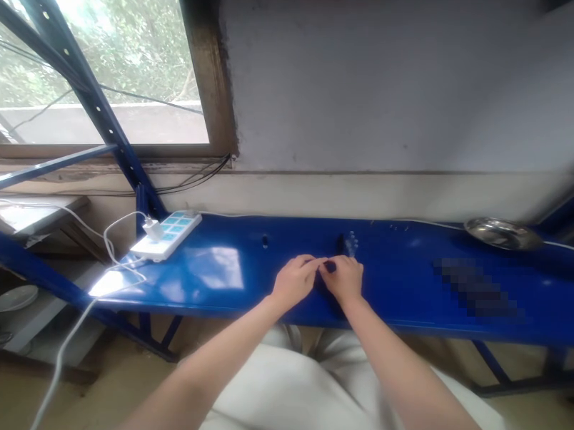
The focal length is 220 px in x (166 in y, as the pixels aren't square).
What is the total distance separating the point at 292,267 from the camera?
41.3 centimetres

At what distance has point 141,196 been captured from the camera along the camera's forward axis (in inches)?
24.92

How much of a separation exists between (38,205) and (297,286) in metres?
0.85

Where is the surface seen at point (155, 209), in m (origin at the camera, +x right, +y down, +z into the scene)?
(-0.433, -0.026, 0.696)

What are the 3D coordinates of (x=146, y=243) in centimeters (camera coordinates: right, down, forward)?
(-35.7, 9.4, 52.4)

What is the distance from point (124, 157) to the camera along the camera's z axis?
0.57 m

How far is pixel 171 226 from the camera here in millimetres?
597

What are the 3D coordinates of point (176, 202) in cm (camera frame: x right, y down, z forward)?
(-36.6, -5.7, 70.6)

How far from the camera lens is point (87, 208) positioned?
0.72 meters

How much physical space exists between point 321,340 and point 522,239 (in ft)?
2.11

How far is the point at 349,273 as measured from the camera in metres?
0.42

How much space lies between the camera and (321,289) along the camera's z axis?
431 mm

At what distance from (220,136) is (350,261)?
501 millimetres

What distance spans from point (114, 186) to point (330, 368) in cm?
84.6

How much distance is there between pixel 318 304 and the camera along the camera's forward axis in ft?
1.40

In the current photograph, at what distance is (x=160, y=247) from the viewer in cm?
51.4
